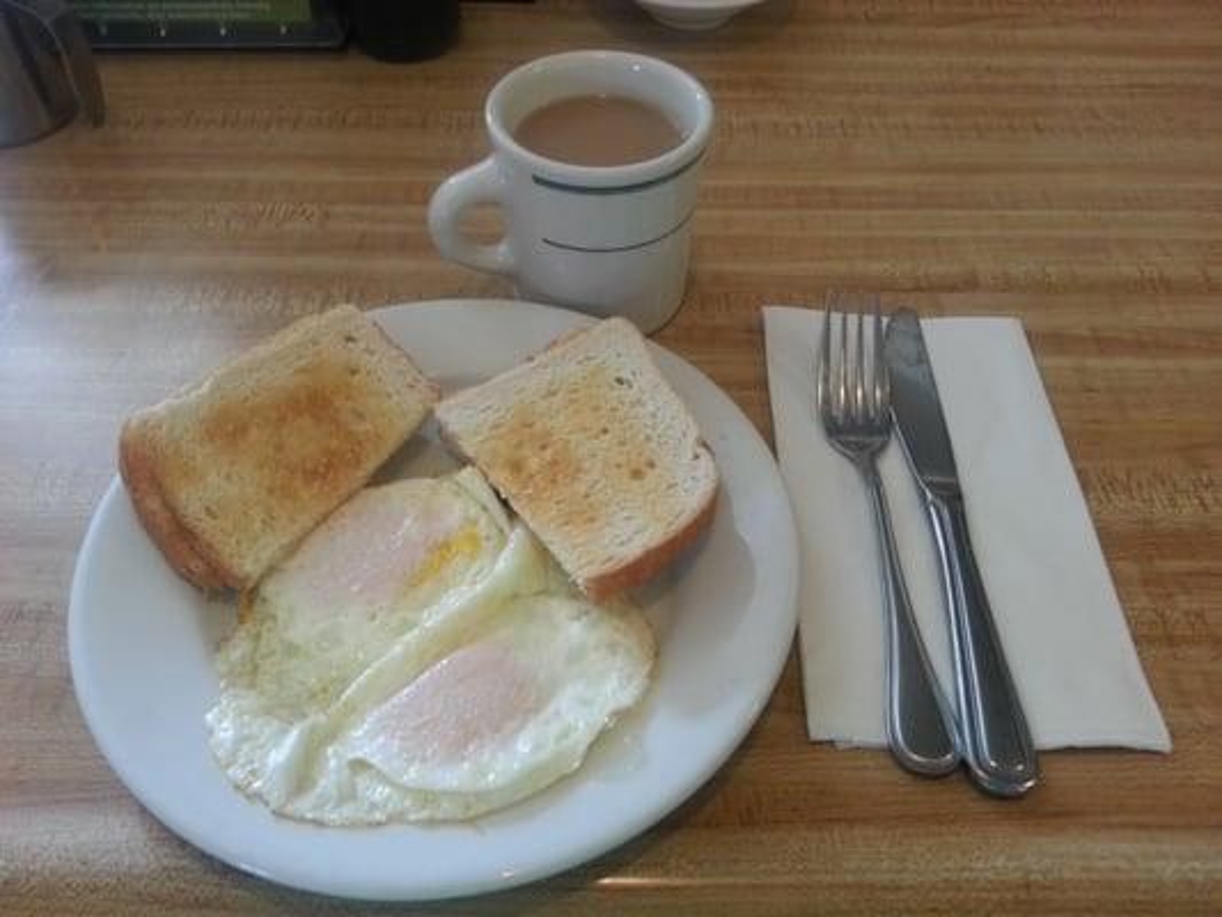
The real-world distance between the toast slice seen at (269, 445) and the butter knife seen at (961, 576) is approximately 258mm.
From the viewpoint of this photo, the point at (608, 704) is 509mm away.
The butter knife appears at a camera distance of 556mm.
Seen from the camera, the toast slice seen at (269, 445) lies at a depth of 574mm.
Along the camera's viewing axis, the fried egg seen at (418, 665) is 520mm out.
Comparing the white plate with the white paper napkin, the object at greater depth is the white paper napkin.
